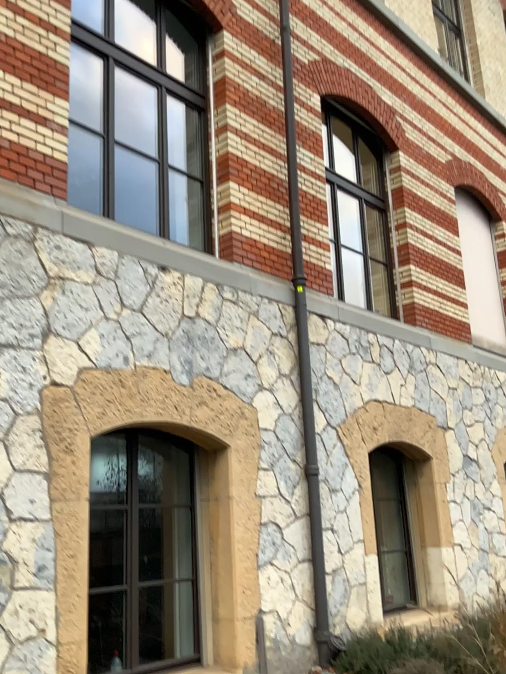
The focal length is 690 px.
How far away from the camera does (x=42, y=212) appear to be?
4.53 meters

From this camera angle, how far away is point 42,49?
4.96 m

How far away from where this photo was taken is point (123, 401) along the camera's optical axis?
4.72 m

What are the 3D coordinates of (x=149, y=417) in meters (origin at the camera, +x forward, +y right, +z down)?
(4.81, -0.72, 0.57)

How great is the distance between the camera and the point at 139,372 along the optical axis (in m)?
4.91

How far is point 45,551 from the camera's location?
404 centimetres

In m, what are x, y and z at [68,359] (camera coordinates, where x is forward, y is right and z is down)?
(4.47, -1.21, 0.15)

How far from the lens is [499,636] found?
4437 millimetres

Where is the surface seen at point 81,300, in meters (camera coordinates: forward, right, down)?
(4.67, -1.17, -0.25)

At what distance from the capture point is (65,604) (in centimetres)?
404

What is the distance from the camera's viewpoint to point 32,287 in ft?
14.3

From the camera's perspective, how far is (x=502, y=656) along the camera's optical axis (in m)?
4.38
